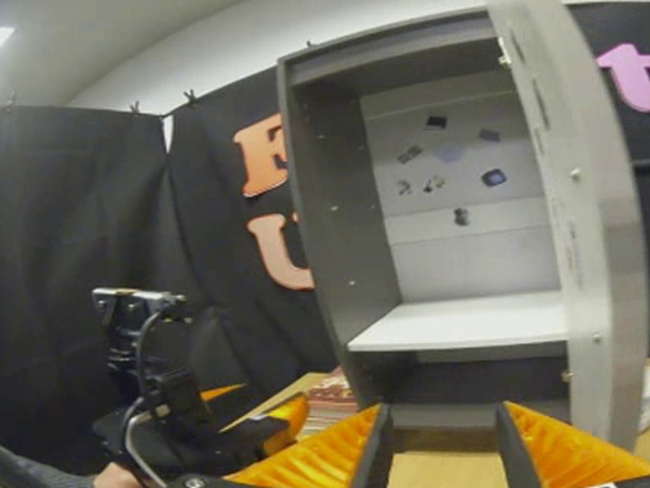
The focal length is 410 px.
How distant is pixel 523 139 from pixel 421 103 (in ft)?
0.866

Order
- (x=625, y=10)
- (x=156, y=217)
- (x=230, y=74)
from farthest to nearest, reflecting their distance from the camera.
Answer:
(x=230, y=74)
(x=156, y=217)
(x=625, y=10)

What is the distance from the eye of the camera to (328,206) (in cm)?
76.3

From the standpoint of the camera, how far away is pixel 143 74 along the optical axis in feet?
6.561

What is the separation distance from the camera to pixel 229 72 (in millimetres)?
1749

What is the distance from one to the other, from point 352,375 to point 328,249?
0.923ft

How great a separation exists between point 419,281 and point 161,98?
1.849m

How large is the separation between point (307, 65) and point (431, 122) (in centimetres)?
36.6

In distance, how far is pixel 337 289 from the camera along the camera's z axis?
2.433ft

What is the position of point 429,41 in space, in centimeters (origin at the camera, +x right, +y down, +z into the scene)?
(15.1, -39.3, 57.0)

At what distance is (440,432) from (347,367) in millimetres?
325

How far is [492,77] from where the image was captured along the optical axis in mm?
787

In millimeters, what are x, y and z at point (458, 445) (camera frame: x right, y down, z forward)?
(263, 502, 716)

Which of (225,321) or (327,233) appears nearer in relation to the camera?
(327,233)

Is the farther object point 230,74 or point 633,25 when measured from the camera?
point 230,74

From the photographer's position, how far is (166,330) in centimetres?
134.8

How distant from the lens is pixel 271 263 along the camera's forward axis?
134.0cm

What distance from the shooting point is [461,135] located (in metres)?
0.847

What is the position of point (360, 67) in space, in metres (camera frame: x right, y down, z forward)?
(0.045, -0.357, 0.639)

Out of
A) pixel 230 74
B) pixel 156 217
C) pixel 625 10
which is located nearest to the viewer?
pixel 625 10

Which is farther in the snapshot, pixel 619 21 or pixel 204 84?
pixel 204 84

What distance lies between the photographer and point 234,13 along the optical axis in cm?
174.2

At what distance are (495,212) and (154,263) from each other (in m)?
1.148
